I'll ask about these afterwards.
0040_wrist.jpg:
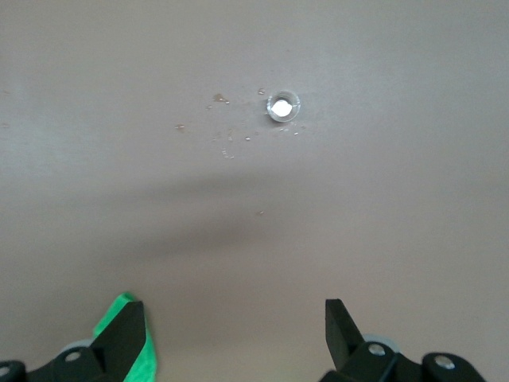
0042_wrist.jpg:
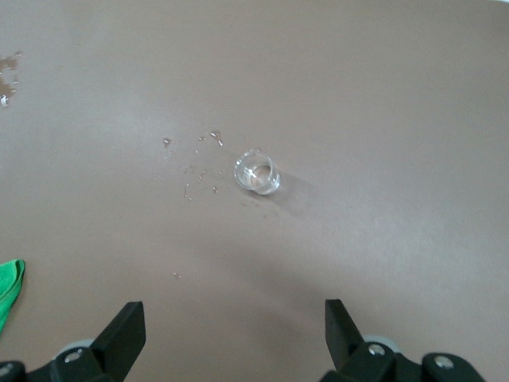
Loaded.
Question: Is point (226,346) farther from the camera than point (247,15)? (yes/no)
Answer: no

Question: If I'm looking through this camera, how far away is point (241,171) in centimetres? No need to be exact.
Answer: 46

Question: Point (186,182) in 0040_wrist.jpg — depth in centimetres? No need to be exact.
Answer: 57

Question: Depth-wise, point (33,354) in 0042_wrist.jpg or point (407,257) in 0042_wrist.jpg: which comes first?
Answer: point (407,257) in 0042_wrist.jpg

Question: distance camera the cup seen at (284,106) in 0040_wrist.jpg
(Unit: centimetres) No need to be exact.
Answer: 55

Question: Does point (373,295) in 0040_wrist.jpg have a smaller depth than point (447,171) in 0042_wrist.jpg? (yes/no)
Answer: no

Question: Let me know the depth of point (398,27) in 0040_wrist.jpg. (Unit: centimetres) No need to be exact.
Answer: 52

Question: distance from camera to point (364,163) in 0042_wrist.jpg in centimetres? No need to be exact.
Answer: 41

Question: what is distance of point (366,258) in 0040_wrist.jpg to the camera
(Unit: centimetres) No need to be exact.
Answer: 60

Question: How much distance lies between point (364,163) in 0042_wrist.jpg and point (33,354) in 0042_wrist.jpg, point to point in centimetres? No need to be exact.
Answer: 61

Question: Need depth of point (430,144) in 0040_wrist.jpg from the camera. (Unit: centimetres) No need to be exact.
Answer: 56

